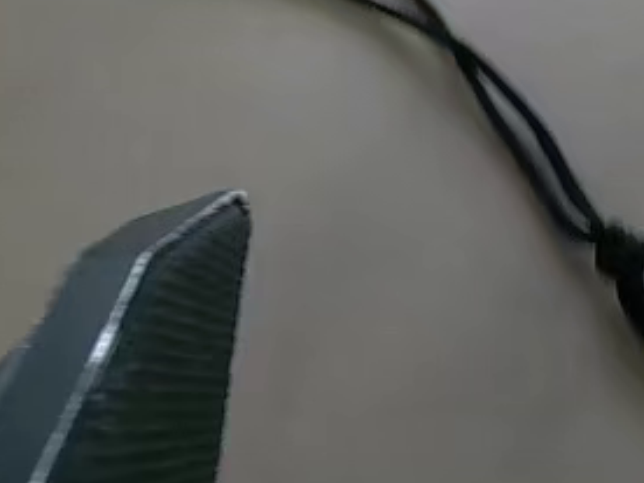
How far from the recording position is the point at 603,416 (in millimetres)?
130

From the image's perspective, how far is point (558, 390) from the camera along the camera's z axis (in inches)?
5.24

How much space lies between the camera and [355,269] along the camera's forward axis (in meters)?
0.143

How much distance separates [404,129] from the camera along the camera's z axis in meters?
0.159

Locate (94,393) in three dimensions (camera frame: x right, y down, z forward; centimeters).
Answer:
(-1.5, 1.0, 6.6)

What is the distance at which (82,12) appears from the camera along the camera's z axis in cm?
17.5

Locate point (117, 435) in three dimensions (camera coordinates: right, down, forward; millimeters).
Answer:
(-14, 13, 68)

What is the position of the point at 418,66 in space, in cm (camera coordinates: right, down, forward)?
(1.8, -3.2, 16.6)

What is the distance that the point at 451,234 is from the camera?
0.485ft

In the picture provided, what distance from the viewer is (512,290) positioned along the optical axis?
14.2cm

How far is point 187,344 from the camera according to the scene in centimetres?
8.3

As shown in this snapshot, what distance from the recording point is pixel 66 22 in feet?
0.573
